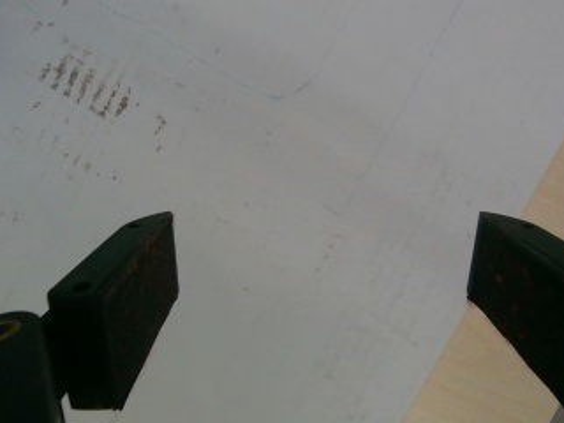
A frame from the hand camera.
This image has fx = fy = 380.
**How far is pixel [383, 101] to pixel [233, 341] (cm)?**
They're about 24.7 centimeters apart.

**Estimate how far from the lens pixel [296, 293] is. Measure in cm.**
The depth is 33.2 centimeters.

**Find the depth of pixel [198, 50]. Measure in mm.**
It's about 338 millimeters away.

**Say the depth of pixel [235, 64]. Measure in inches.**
I'd estimate 13.3 inches.

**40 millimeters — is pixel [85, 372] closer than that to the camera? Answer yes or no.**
no

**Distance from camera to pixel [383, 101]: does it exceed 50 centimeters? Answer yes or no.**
no

